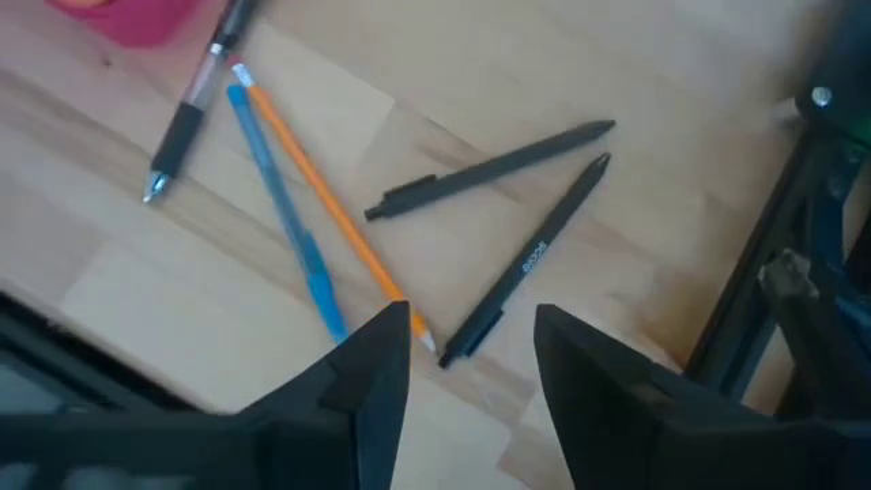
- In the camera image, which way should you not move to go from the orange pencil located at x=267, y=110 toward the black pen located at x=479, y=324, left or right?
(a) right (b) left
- (b) left
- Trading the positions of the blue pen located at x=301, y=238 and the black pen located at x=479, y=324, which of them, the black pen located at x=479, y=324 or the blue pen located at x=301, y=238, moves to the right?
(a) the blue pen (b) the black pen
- (a) the blue pen
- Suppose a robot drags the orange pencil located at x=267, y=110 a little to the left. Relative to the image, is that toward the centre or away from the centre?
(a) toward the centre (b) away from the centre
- (b) away from the centre
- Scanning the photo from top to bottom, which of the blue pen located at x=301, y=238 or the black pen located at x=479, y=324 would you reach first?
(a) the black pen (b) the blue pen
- (b) the blue pen
